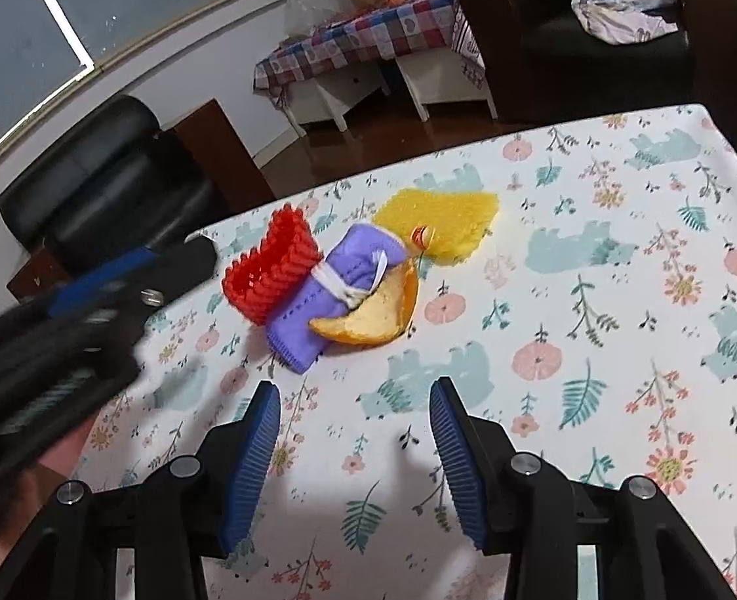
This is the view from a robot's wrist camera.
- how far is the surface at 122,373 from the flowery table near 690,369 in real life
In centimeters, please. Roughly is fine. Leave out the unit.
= 20
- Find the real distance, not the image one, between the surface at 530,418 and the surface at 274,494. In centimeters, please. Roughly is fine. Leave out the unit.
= 12
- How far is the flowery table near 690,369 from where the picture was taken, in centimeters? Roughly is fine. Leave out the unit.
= 13
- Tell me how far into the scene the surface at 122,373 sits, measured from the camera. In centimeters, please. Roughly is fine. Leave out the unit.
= 8
